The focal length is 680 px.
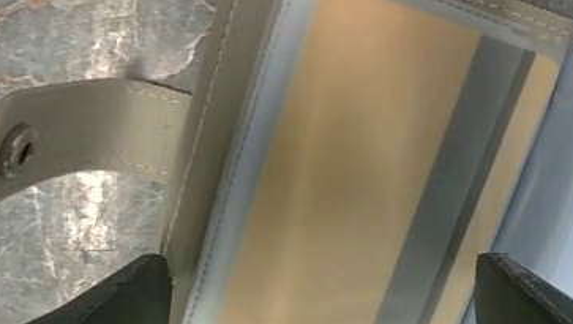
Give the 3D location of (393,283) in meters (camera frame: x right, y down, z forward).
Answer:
(0.025, 0.028, 0.153)

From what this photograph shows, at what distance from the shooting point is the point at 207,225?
0.514 ft

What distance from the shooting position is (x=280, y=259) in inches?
6.07

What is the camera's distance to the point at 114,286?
0.397 ft

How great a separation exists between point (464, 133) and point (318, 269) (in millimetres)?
44

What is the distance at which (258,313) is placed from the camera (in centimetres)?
15.6

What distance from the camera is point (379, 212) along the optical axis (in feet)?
0.494

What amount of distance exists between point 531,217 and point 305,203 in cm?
5.1

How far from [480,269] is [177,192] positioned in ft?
0.230

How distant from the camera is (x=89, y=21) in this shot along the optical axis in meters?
0.152

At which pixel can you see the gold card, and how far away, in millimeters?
[357, 173], 149 millimeters

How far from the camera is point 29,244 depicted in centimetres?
16.3

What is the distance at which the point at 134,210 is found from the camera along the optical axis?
0.160 meters

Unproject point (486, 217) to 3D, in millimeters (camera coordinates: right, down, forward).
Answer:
(45, 12, 150)

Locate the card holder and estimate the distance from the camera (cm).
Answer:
(546, 109), 14.4 cm
